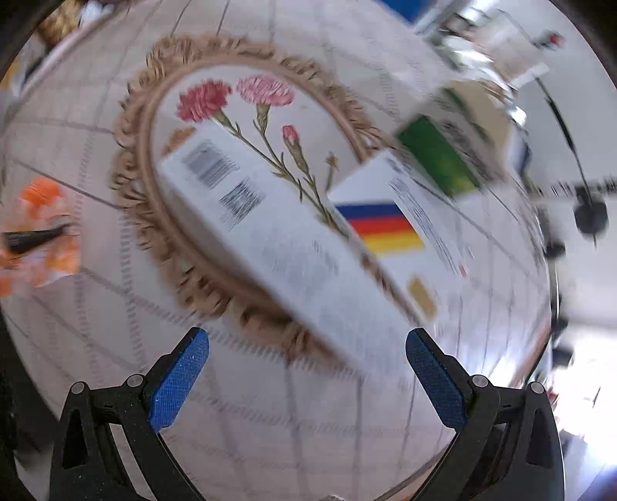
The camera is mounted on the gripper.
Give me the range from the camera to the spot at (x=351, y=313).
Somewhere near 5.4 in.

Where along the depth axis is the spot at (x=286, y=265), counting from the camera?
Somewhere near 5.0 in.

I'm trying to figure out if the spot at (x=466, y=226) or the spot at (x=140, y=168) is closer to the camera. Which?
Should be the spot at (x=140, y=168).

At what distance from the camera does the spot at (x=304, y=377) appear?
It's roughly 6.4 in from the lens.

What's the range from the camera to the spot at (x=339, y=381)?
6.6 in, roughly.

I need the actual distance from the spot at (x=466, y=226) to the spot at (x=390, y=120), not the on-screen one.
roughly 4.9 in

